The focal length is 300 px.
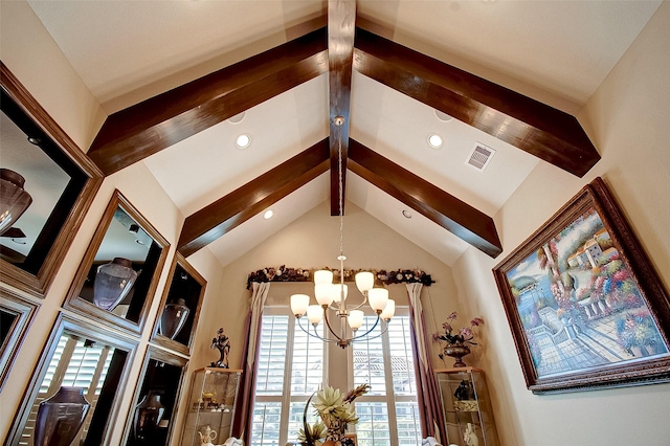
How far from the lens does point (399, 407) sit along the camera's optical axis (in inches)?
152

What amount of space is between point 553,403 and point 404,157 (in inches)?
104

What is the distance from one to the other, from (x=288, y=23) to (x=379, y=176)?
1.95 m

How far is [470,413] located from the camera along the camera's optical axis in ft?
11.3

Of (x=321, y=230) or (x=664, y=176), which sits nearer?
(x=664, y=176)

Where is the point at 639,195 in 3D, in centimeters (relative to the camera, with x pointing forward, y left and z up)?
(173, -173, 16)

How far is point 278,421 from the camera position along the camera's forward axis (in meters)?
3.79

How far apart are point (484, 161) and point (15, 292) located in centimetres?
351

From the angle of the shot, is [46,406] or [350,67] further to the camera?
[350,67]

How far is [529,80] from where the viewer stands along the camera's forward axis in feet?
7.34

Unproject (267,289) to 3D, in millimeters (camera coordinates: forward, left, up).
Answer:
(4418, 980, -965)

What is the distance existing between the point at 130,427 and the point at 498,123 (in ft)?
13.0

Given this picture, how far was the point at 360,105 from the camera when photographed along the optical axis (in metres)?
3.32

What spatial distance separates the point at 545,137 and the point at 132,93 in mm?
2999

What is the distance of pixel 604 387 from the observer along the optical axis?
198cm

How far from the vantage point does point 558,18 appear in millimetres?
1854

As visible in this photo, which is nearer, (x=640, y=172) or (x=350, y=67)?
(x=640, y=172)

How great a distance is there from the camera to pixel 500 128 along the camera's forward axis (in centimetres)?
236

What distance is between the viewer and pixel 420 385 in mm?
3787

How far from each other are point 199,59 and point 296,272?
118 inches

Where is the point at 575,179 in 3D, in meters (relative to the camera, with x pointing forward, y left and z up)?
(2.24, -1.77, 0.32)

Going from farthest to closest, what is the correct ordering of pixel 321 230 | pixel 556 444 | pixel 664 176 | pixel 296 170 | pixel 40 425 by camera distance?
1. pixel 321 230
2. pixel 296 170
3. pixel 556 444
4. pixel 40 425
5. pixel 664 176

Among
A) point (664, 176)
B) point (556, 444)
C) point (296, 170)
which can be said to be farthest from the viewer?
point (296, 170)
